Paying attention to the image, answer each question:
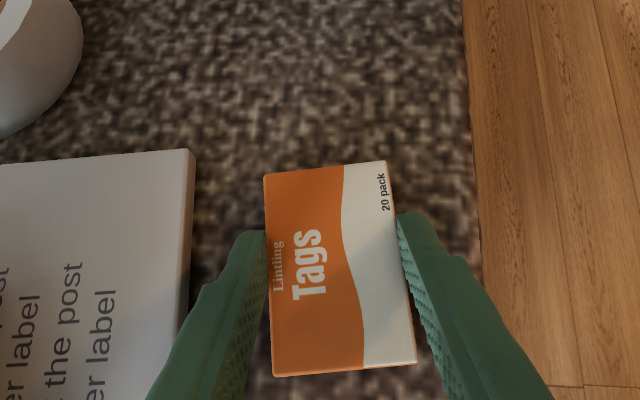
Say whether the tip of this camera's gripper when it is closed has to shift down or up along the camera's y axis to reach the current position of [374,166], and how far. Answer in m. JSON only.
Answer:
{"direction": "up", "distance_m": 0.029}

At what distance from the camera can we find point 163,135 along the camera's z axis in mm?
202

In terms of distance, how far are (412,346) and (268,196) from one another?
0.246 feet

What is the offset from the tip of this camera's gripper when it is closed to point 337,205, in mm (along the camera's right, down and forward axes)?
(2, -14, -3)

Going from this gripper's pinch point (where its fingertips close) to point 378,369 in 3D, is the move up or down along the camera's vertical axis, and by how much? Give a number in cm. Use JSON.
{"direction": "down", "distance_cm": 4.6}

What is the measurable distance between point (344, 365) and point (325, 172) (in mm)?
70

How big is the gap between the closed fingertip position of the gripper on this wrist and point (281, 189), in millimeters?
28

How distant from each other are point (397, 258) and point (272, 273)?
0.148ft

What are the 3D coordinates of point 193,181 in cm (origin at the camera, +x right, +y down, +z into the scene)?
(-5.4, -0.8, 18.8)

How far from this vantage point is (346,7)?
0.721ft

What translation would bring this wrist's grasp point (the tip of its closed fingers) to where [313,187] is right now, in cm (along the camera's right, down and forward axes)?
(-0.7, -2.1, 0.1)

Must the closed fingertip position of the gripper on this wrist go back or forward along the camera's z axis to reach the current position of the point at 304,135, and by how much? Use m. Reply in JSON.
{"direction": "forward", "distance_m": 0.028}

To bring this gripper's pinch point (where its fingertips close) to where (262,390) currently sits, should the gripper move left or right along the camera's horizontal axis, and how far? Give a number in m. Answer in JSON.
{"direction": "left", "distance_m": 0.026}

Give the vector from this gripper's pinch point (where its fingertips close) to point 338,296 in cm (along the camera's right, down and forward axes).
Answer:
(0.2, 1.8, -1.5)

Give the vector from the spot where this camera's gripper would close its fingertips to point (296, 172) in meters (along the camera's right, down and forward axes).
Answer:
(-0.014, -0.027, 0.004)

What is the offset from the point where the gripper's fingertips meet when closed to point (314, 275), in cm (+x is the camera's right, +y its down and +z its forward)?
(-0.7, 1.1, -1.1)

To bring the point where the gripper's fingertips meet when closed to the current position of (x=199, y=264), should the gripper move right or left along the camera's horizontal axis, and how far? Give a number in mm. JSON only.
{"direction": "left", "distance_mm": 54}

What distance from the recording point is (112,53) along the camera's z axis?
222mm

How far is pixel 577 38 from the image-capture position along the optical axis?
1272 millimetres

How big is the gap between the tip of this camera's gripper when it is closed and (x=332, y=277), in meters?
0.017
